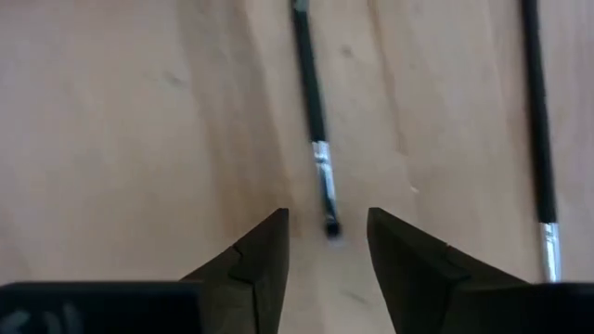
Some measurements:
Q1. From the fingertips, how far forward (along the gripper axis) is the thin paintbrush at (x=314, y=121)?
A1. 1.3 centimeters

Q2. In the tool frame, what's the up-or-down component of the offset to the thin paintbrush at (x=314, y=121) from the tool axis?
Options: down: 3.3 centimeters | up: 3.3 centimeters
A2. up: 3.3 centimeters

Q3. The thin paintbrush at (x=314, y=121) sideways from the fingers: how far?
A3. left: 0.5 centimeters

